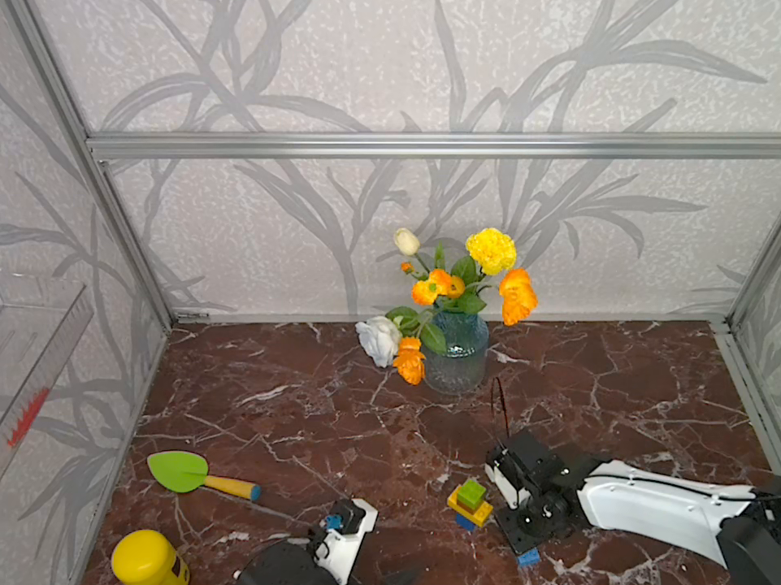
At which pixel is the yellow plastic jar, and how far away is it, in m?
(145, 561), 0.799 m
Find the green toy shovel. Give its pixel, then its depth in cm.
(178, 471), 100.4 cm
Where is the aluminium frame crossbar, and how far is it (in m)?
(95, 149), 0.950 m
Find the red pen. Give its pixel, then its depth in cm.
(25, 420), 68.0 cm
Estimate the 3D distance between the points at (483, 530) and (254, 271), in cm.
66.9
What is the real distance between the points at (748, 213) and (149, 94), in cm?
103.8
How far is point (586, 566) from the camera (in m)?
0.904
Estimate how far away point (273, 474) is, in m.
1.005
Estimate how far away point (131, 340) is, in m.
1.149
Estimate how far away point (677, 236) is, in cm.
113.4
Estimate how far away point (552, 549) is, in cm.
92.0
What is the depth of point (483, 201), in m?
1.072
